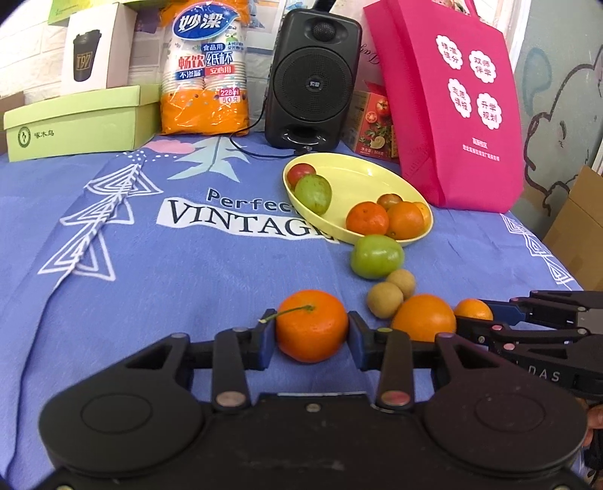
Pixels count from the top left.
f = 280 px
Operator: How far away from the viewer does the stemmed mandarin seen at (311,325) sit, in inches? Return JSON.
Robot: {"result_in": 5.0}
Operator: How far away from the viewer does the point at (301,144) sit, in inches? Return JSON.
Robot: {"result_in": 16.4}
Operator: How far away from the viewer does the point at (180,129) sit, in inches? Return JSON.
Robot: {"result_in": 14.6}
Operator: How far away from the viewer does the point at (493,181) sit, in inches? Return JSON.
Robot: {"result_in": 16.4}
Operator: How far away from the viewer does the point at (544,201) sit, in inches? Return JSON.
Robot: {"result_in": 32.8}
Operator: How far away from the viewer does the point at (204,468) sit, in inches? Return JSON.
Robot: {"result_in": 1.5}
